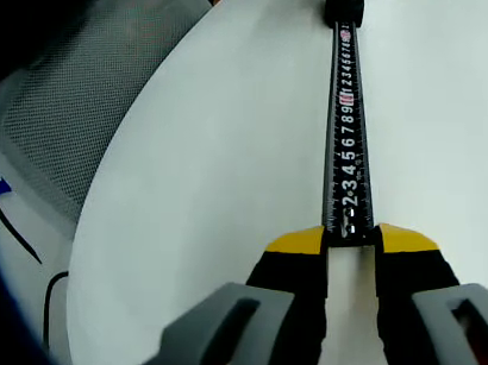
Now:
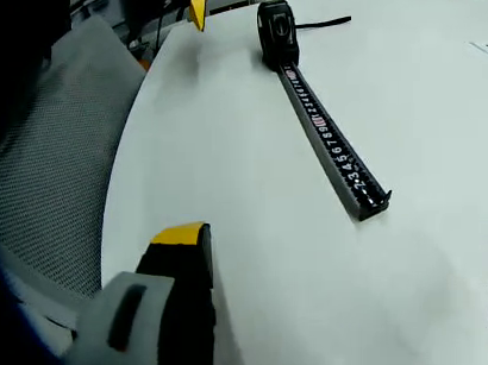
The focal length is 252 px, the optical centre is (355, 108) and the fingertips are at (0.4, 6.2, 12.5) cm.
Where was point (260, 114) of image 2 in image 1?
[292, 73]
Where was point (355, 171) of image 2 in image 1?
[354, 180]
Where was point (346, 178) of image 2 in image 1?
[338, 186]
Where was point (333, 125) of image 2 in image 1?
[361, 109]
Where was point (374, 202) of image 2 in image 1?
[354, 231]
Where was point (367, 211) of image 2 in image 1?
[339, 240]
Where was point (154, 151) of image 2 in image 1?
[178, 90]
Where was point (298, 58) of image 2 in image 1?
[361, 19]
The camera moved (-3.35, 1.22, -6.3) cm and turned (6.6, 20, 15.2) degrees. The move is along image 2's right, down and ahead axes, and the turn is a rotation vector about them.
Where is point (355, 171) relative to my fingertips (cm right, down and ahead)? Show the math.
Same point in image 1: (354, 180)
Lens distortion: small
Corrected for the turn = (354, 180) rotated by (-6.6, -20, -15.2) degrees = (287, 227)
Shift in x = 287 − 355 = -68 px
Pixels from centre = 287 − 355 = -68 px
Depth = (focal length × move right − pixels from centre × move ahead) ÷ shift = (252 × (-3.35) − (-68) × (-6.3)) ÷ (-68) = (-844.2 − 428.4) ÷ (-68) = -1272.6 ÷ (-68) = 18.7 cm
Right of the camera = (x − centre x) × depth ÷ focal length = (355 − 355) × 18.7 ÷ 252 = 0.0 cm
Down from the camera = (y − centre y) × depth ÷ focal length = (171 − 108) × 18.7 ÷ 252 = 4.7 cm
Offset = (right, down, depth) − fingertips = (0.0, 4.7, 18.7) − (0.4, 6.2, 12.5) = (-0.4, -1.5, 6.2) cm
Between the fingers? no
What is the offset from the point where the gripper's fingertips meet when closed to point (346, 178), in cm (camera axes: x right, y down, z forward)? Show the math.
Same point in image 1: (338, 186)
Lens distortion: small
Corrected for the turn = (338, 186) rotated by (-6.6, -20, -15.2) degrees = (271, 241)
Shift in x = 271 − 346 = -75 px
Pixels from centre = 271 − 355 = -84 px
Depth = (focal length × move right − pixels from centre × move ahead) ÷ shift = (252 × (-3.35) − (-84) × (-6.3)) ÷ (-75) = (-844.2 − 529.2) ÷ (-75) = -1373.4 ÷ (-75) = 18.3 cm
Right of the camera = (x − centre x) × depth ÷ focal length = (346 − 355) × 18.3 ÷ 252 = -0.7 cm
Down from the camera = (y − centre y) × depth ÷ focal length = (178 − 108) × 18.3 ÷ 252 = 5.1 cm
Offset = (right, down, depth) − fingertips = (-0.7, 5.1, 18.3) − (0.4, 6.2, 12.5) = (-1.1, -1.1, 5.8) cm
Between the fingers? no
